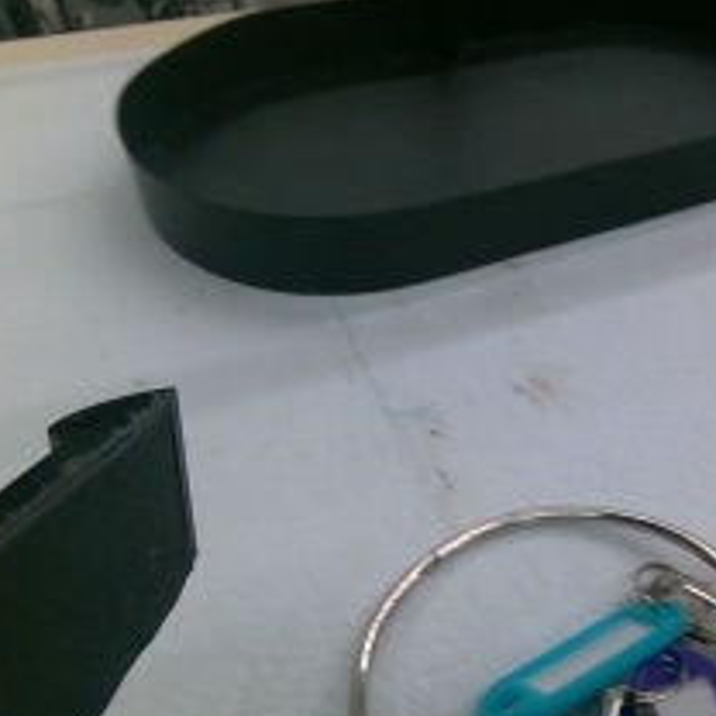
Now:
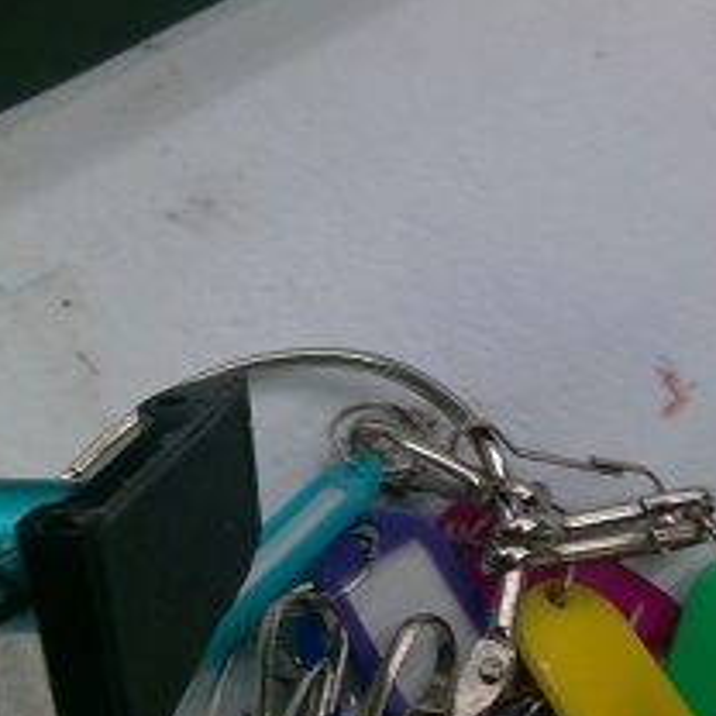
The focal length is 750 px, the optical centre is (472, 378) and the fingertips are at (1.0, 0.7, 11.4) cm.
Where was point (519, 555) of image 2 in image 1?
out of view
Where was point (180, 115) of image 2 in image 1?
[529, 318]
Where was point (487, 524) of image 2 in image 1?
out of view
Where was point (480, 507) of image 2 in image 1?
out of view
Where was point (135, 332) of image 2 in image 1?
[483, 466]
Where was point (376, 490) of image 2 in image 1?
[681, 629]
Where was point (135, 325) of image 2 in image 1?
[483, 461]
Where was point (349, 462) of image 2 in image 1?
[652, 604]
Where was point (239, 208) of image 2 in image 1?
[567, 394]
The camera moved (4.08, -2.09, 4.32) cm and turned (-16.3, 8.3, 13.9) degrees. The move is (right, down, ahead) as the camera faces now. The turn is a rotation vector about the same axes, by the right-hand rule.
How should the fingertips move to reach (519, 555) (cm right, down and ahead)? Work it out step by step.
In image 1: out of view, so can't triangulate
Estimated depth ≈ 11.1 cm
Right of the camera = (x - centre x) × depth / focal length = (519 - 472) × 11.1 / 750 = 0.7 cm
Down from the camera = (y - centre y) × depth / focal length = (555 - 378) × 11.1 / 750 = 2.6 cm
Offset = (right, down, depth) - fingertips = (0.7, 2.6, 11.1) - (1.0, 0.7, 11.4) = (-0.3, 1.9, -0.3) cm
Would closing now pinch that exact spot? maybe
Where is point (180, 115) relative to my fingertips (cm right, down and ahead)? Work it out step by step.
In image 1: (529, 318)
Lens distortion: small
Corrected for the turn = (529, 318) rotated by (16.3, -8.3, -13.9) degrees = (376, 94)
Shift in x = 376 - 180 = 196 px
Pixels from centre = 376 - 472 = -96 px
Depth = (focal length × move right - pixels from centre × move ahead) / shift = (750 × 4.08 - (-96) × 4.32) / 196 = (3060 - (-414.72)) / 196 = 3474.72 / 196 = 17.7 cm
Right of the camera = (x - centre x) × depth / focal length = (180 - 472) × 17.7 / 750 = -6.9 cm
Down from the camera = (y - centre y) × depth / focal length = (115 - 378) × 17.7 / 750 = -6.2 cm
Offset = (right, down, depth) - fingertips = (-6.9, -6.2, 17.7) - (1.0, 0.7, 11.4) = (-7.9, -6.9, 6.3) cm
Would closing now pinch that exact spot? no
